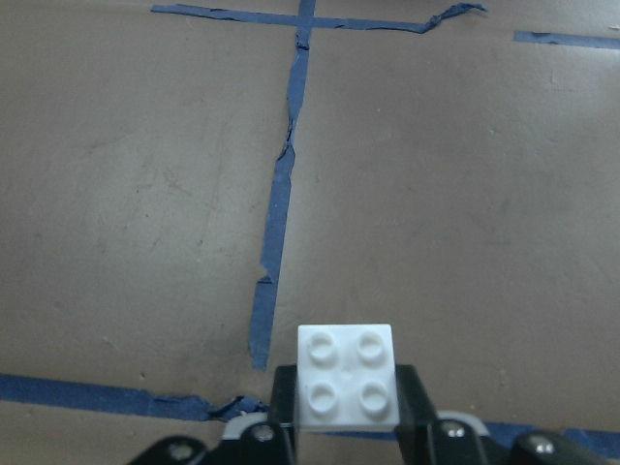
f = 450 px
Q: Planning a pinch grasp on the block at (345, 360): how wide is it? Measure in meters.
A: 0.031 m
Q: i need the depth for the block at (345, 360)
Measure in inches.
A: 5.8 in
